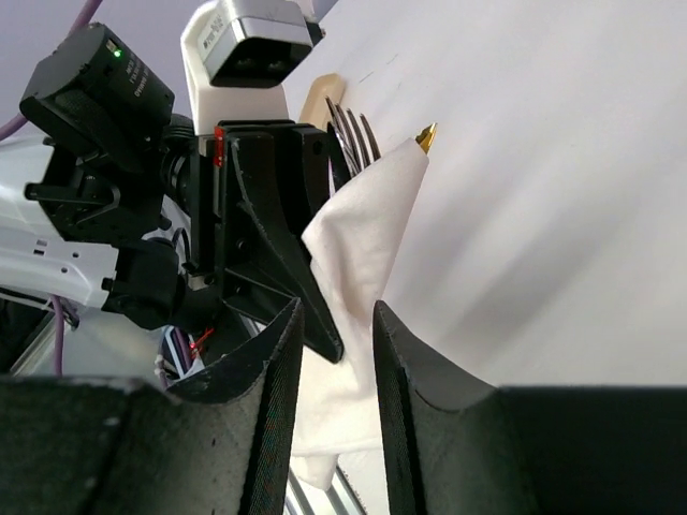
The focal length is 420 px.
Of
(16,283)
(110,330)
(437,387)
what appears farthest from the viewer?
(110,330)

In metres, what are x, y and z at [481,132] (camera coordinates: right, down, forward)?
(0.141, -0.128, 0.432)

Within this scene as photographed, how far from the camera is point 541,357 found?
0.323 meters

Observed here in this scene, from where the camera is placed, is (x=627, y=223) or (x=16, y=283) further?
(x=16, y=283)

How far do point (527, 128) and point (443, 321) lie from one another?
20.5cm

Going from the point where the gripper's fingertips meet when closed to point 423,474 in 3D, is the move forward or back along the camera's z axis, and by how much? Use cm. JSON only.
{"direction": "back", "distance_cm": 8.6}

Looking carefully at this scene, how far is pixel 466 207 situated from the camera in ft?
1.338

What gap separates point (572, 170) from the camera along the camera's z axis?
1.196 ft

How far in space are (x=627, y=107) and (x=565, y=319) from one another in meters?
0.195

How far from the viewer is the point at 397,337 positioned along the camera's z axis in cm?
10.7

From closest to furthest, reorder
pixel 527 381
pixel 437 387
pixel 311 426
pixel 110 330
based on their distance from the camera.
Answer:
pixel 437 387
pixel 311 426
pixel 527 381
pixel 110 330

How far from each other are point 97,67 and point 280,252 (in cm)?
13.7

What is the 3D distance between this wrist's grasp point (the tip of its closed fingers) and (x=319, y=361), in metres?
0.085

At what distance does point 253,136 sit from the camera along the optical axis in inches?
8.12

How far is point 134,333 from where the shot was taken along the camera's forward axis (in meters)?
0.638

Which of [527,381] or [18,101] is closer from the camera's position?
[527,381]

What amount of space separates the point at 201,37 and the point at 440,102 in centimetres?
33.9

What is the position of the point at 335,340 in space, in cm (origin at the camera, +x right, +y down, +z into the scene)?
(-0.5, 4.2, 21.1)

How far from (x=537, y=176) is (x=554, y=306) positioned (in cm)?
12.3

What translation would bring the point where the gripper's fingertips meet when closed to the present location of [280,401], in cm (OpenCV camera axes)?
(-1.1, 1.4, -5.8)

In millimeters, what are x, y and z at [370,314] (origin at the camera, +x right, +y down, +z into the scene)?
(12, 28, 203)

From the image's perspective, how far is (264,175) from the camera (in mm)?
212

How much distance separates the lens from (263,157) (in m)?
0.211

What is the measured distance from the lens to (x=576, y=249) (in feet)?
1.109

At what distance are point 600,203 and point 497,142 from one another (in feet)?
0.389

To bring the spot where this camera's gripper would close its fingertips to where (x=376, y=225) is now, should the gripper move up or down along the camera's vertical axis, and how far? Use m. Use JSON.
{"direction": "up", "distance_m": 0.031}

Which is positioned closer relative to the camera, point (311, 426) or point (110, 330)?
point (311, 426)
